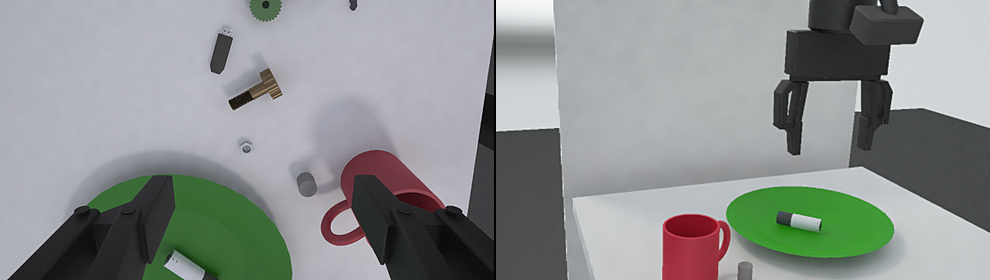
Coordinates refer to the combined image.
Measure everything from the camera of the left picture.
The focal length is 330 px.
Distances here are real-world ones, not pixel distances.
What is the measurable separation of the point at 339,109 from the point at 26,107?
325mm

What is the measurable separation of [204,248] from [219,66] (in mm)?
216

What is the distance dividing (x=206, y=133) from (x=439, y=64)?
23.8 centimetres

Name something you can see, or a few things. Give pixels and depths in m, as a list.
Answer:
- bolt (258, 90): 0.306 m
- plug (221, 50): 0.309 m
- battery (185, 267): 0.378 m
- nut (246, 152): 0.346 m
- gear (265, 12): 0.286 m
- cap (306, 184): 0.338 m

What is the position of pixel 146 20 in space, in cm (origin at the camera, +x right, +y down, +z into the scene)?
(-9.4, -11.3, 30.7)

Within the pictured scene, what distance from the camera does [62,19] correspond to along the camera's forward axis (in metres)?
0.309

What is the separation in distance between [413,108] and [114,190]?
12.50 inches

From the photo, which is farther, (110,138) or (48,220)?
(48,220)

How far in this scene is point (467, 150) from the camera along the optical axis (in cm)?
34.1

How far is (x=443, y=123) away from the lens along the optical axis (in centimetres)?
33.2

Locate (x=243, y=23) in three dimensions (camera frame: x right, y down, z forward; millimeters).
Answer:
(-3, -109, 305)

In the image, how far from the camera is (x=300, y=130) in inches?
13.37

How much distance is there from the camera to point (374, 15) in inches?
11.78

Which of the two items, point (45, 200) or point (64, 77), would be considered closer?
point (64, 77)

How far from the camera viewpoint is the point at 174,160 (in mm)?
356

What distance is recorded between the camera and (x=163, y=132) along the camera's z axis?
34.5 centimetres

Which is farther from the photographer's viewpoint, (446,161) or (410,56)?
(446,161)

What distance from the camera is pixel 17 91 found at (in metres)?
0.335
